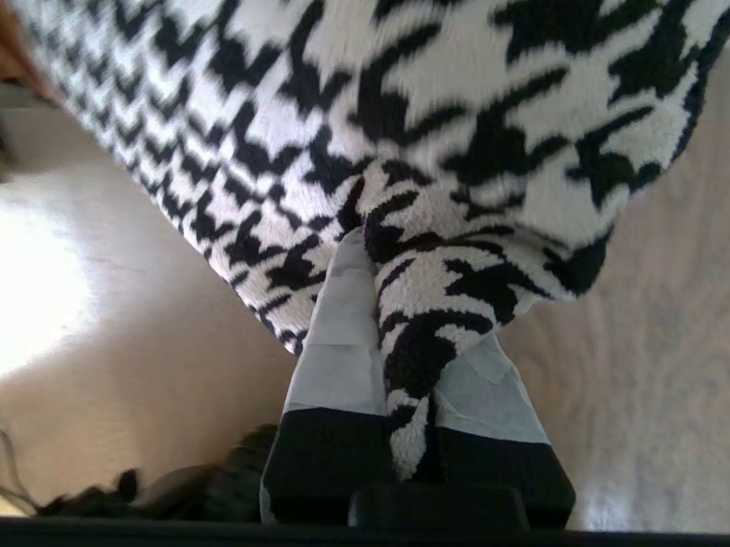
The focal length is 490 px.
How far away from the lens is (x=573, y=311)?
29.9cm

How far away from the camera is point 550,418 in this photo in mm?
341

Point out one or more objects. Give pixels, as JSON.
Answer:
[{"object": "black-and-white fabric", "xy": [426, 114]}]

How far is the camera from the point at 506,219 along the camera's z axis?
0.12m

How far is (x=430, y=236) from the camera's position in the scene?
122 mm
